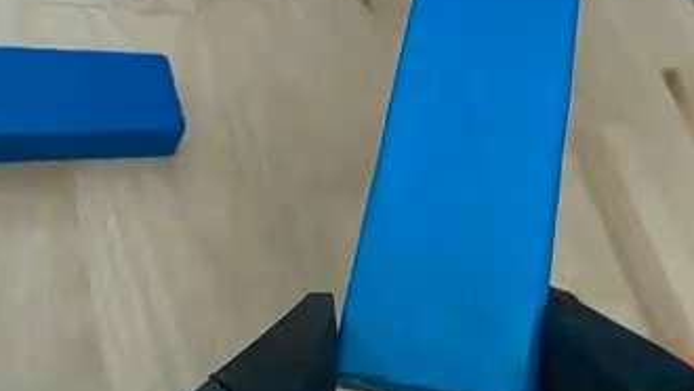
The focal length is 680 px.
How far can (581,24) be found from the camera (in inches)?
12.65

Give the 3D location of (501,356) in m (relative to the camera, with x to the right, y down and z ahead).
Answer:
(0.022, 0.022, 0.094)

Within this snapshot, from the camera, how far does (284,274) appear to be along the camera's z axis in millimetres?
188

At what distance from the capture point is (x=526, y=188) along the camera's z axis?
0.341 feet

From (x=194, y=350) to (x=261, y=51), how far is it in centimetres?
10.0

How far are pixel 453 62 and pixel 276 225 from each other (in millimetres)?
95

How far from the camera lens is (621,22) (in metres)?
0.34

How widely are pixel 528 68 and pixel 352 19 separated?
0.475 feet

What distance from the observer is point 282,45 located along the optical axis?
0.23 meters

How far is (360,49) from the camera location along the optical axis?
0.24 meters

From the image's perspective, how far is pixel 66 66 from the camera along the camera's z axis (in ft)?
0.56

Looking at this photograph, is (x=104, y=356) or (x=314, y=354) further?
(x=104, y=356)

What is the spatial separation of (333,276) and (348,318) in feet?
0.32

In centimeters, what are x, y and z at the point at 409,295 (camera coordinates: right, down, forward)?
(0.9, 1.4, 9.8)

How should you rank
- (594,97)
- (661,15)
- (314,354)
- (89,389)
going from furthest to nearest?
(661,15), (594,97), (89,389), (314,354)

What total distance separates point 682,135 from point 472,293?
26.6 centimetres

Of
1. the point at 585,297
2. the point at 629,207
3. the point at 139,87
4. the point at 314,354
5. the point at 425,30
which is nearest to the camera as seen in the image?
the point at 314,354

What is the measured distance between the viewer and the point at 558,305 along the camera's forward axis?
0.323ft

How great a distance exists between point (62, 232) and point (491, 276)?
0.11 metres

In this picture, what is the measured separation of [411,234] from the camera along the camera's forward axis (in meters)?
0.10

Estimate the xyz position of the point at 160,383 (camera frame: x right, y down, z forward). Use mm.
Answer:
(-43, 44, 159)

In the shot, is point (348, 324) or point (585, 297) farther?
point (585, 297)

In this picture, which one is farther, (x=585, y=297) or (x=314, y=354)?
(x=585, y=297)
